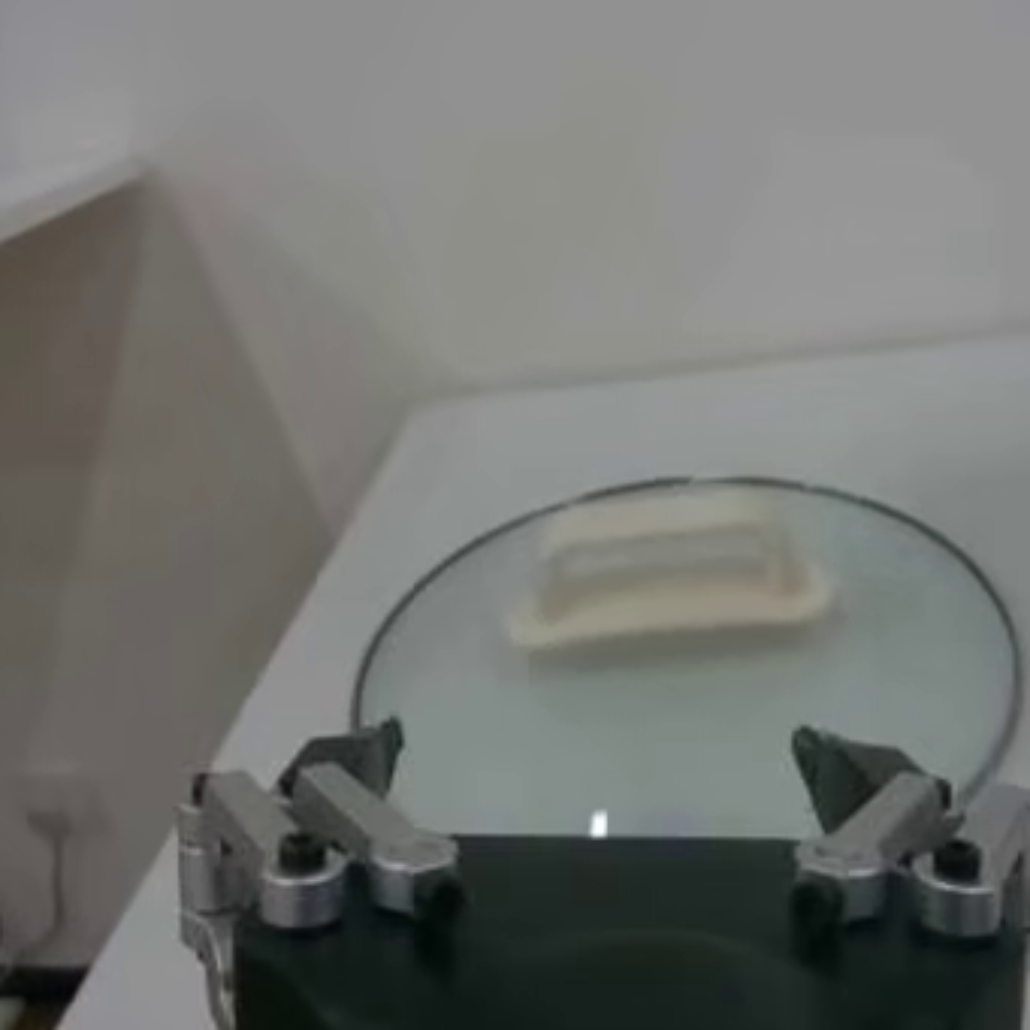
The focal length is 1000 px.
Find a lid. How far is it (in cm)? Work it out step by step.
Pixel: (614, 735)
Edges: (366, 656), (1019, 656)
Span in pixels = 1019 − 366 = 653 px
Physical span ≈ 27.0 cm
Distance from the camera = focal length × physical span / span in pixels = 1000 × 27.0 / 653 = 41.3 cm
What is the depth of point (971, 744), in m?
0.341
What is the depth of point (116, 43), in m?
0.632
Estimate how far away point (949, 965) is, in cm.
13.1
